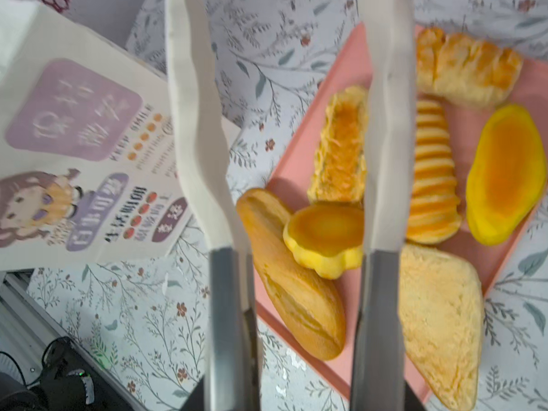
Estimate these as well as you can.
Operator: Please report the distance between the lens and pixel (95, 122). In millimetres, please.
Robot: That's 274 millimetres.
Operator: i need the depth for pixel (15, 78)
In millimetres, please.
Robot: That's 221 millimetres.
Operator: Need depth of pixel (149, 326) from the camera. In millimetres, please.
Robot: 476 millimetres from the camera.
